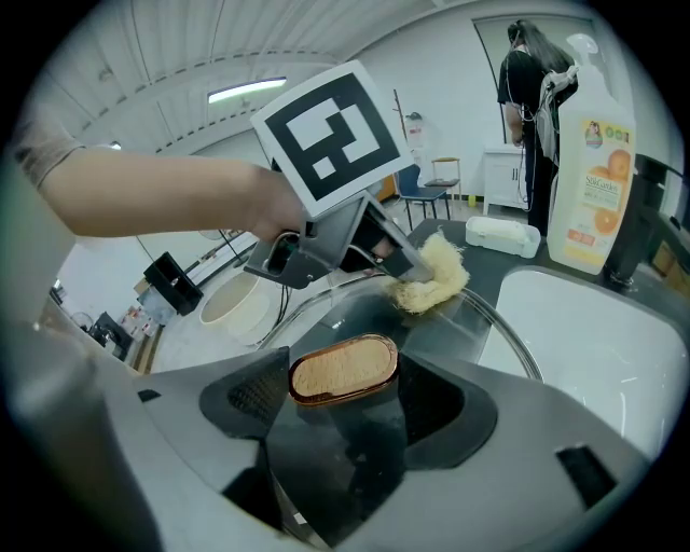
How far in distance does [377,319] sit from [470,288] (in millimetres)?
127

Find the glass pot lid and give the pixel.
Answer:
(491, 322)

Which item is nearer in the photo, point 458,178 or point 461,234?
point 461,234

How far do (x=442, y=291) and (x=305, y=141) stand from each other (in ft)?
0.592

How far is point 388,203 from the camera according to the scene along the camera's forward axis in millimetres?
2819

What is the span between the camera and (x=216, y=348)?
4.578 ft

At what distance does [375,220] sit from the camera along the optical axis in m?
0.118

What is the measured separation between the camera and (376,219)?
0.381ft

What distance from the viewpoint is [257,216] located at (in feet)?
0.399

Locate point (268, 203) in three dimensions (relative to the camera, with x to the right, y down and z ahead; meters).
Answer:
(-0.059, -0.056, 0.117)

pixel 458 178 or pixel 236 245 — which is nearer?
pixel 458 178

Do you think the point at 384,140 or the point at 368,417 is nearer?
the point at 384,140

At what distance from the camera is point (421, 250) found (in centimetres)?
16.9

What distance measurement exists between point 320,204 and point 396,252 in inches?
2.82

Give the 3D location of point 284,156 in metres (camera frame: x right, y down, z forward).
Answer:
(-0.037, -0.072, 0.085)

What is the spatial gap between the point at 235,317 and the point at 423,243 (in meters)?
1.224

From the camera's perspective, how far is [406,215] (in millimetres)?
2211

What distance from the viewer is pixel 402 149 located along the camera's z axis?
8.5 cm
